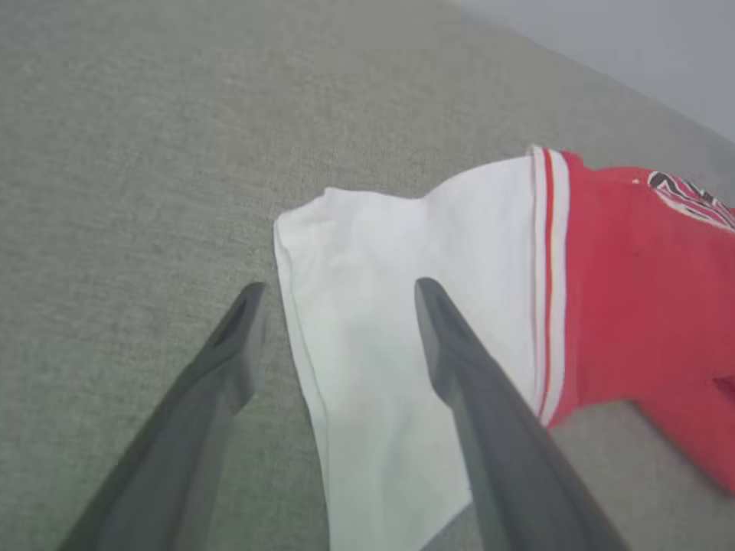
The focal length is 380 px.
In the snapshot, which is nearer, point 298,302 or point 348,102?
point 298,302

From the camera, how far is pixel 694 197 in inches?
8.15

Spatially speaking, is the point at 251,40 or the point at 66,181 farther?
the point at 251,40

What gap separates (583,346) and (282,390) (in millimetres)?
125

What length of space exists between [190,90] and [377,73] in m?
0.110

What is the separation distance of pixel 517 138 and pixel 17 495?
0.289 metres

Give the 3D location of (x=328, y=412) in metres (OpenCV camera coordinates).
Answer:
(-0.015, 0.051, 0.142)

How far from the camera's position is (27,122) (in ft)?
0.479

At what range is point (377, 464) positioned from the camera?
0.140 m

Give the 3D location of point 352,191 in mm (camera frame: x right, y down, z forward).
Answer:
(-7, -40, 177)

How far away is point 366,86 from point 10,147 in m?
0.172

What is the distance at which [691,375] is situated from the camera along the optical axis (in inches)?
6.54

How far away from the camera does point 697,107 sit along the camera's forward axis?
22.60 inches

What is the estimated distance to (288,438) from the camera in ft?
0.444

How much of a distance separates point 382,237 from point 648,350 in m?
0.127

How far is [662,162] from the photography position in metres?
0.299

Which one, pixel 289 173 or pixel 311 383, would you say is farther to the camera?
pixel 289 173

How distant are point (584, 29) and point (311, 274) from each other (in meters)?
0.572

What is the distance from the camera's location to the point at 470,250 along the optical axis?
0.157 metres

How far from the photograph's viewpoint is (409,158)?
20.1 cm

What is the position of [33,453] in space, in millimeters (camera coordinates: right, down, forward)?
(-104, 56, 112)
